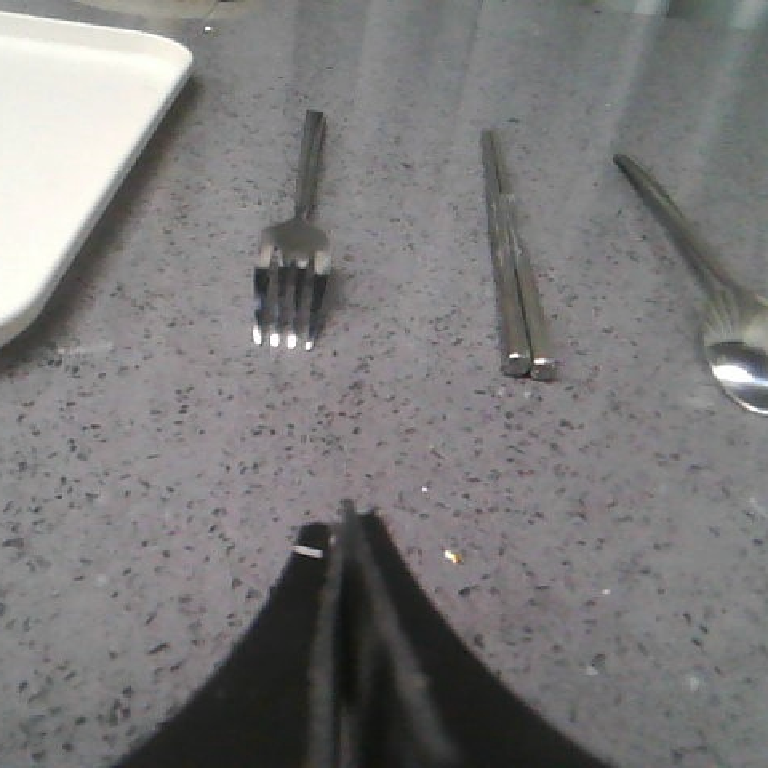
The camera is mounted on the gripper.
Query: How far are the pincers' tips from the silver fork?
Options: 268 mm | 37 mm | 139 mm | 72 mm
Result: 139 mm
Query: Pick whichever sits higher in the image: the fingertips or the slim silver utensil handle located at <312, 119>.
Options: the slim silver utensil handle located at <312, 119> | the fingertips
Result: the slim silver utensil handle located at <312, 119>
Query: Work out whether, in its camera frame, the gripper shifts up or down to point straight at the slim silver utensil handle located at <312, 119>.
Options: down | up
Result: up
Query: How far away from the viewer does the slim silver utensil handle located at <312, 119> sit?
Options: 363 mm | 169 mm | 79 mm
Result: 363 mm
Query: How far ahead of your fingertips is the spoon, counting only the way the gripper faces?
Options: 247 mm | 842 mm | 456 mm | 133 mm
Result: 133 mm
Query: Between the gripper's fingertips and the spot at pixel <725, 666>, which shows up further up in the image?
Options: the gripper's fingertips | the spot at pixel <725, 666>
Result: the gripper's fingertips
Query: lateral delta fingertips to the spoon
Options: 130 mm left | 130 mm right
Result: 130 mm right
